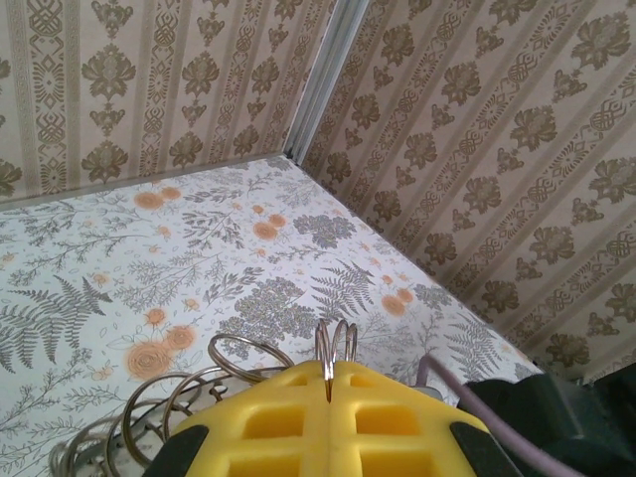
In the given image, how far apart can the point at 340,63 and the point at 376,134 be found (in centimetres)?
16.1

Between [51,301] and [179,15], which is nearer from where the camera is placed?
[51,301]

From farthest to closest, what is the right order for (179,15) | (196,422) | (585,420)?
(179,15)
(585,420)
(196,422)

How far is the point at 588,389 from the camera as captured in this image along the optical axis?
23.4 centimetres

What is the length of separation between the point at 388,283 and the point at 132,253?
0.394 m

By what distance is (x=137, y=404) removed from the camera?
1.189ft

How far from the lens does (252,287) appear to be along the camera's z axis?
53.5 cm

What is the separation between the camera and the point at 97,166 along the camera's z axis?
1.877 ft

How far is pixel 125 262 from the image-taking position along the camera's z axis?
1.590 ft

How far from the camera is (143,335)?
42.3 cm

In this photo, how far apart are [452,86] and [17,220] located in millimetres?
676

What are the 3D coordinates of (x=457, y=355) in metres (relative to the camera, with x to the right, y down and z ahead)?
(0.209, 0.178, 0.591)

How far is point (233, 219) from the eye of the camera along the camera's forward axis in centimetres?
62.6

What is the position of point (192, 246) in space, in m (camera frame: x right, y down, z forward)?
(-0.183, 0.011, 0.548)

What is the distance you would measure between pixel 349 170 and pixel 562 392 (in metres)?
0.690

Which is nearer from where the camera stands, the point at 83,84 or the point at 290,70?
the point at 83,84

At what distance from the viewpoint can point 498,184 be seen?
668mm
